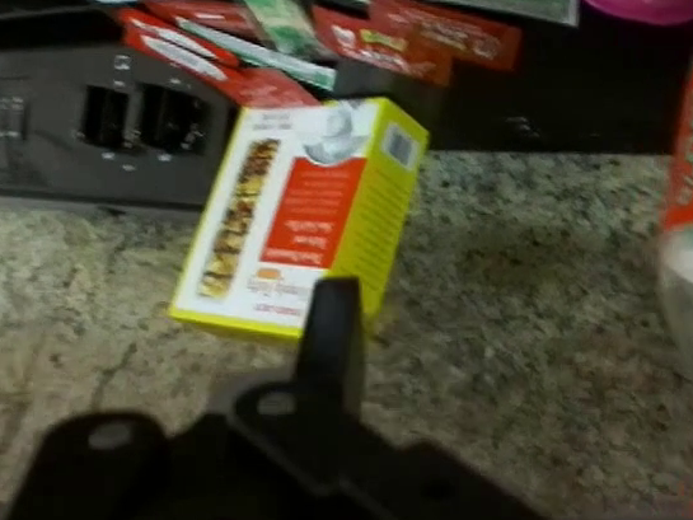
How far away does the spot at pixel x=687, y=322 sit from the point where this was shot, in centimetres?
24.1
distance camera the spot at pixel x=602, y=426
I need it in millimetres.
573
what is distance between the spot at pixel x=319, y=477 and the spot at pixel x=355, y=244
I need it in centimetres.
45.4
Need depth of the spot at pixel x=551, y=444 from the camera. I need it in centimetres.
59.0
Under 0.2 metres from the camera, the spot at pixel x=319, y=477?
yes
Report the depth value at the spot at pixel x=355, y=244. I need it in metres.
0.552
